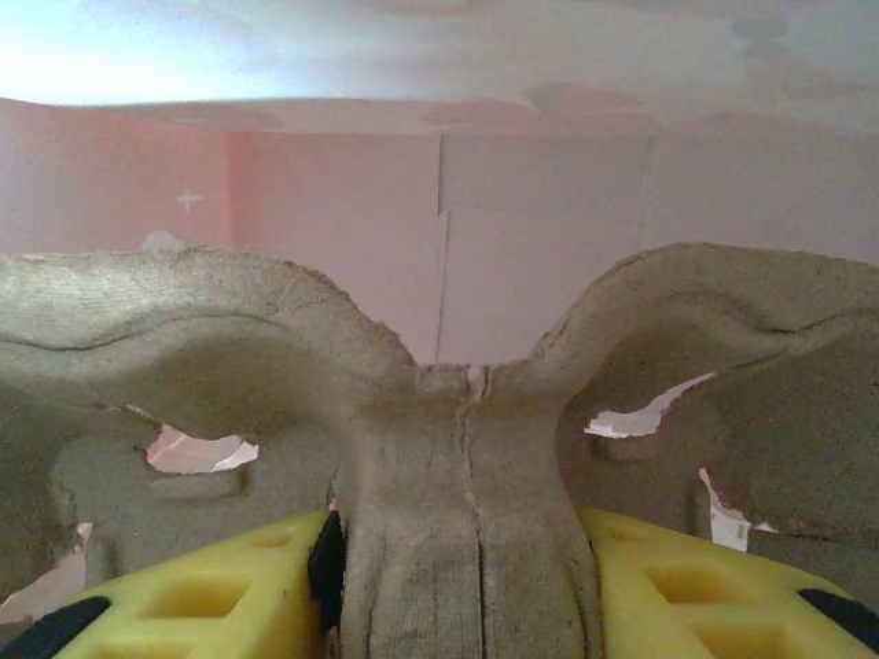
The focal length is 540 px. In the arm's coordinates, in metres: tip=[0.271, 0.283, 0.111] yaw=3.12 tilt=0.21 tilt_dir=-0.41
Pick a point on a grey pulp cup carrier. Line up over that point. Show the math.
Grey pulp cup carrier: pixel (460, 452)
Spot straight below the gripper: (502, 332)
Gap right in the image ≈ 0.004 m
Gap up in the image ≈ 0.025 m, after correcting for the viewing angle (in raw pixels, the point is below the landing spot)
Image right, in the arm's axes = (cos(yaw), sin(yaw)) = (cos(3.12), sin(3.12)) = (-1.000, 0.022)
Image up, in the arm's axes = (-sin(yaw), cos(yaw)) = (-0.022, -1.000)
Move = gap right * image right + gap up * image up = 0.004 * (-1.000, 0.022) + 0.025 * (-0.022, -1.000) = (-0.005, -0.025) m
New position = tip + move = (0.271, 0.283) + (-0.005, -0.025) = (0.266, 0.258) m
Length of the move = sqrt((-0.005)^2 + (-0.025)^2) = 0.025 m
Lined up to begin with (within 0.02 m)? 0.025 >= 0.02, so no
